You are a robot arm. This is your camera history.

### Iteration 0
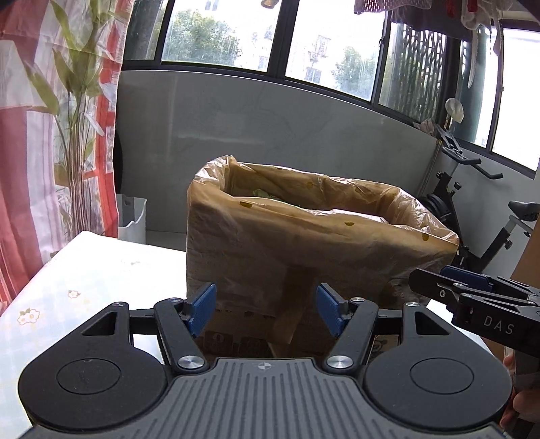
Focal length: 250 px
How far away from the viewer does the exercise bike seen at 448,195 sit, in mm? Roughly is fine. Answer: 1308 mm
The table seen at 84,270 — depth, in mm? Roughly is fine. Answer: 389 mm

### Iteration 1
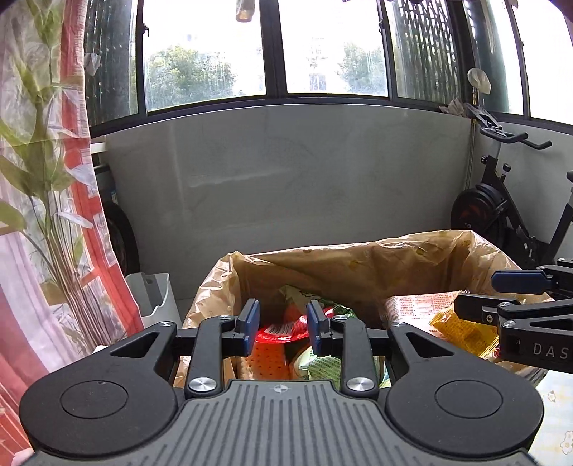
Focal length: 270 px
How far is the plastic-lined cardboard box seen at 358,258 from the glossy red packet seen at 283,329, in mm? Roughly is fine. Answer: 114 mm
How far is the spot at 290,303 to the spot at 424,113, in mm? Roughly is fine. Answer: 1626 mm
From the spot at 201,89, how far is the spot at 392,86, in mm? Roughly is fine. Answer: 1148 mm
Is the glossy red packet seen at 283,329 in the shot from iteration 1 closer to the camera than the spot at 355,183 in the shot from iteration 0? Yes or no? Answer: Yes
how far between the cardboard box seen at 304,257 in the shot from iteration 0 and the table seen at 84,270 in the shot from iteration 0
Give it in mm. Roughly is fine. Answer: 418 mm
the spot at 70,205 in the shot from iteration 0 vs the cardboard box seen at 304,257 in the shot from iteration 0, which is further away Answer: The spot at 70,205 in the shot from iteration 0
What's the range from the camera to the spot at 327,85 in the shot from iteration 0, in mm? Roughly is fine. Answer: 1459 mm
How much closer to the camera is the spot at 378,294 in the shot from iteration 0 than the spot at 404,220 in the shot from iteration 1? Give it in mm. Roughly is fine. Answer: 1351 mm
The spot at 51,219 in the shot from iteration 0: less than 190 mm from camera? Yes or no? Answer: No
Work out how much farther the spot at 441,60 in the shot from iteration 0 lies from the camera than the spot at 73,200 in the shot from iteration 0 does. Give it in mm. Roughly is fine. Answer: 986 mm
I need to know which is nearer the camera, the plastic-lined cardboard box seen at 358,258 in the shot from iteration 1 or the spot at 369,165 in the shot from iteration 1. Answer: The plastic-lined cardboard box seen at 358,258 in the shot from iteration 1
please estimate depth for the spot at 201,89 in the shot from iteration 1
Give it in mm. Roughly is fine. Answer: 1223 mm
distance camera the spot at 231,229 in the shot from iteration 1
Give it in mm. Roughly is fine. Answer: 1401 mm
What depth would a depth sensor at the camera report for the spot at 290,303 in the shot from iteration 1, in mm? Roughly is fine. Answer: 294 mm
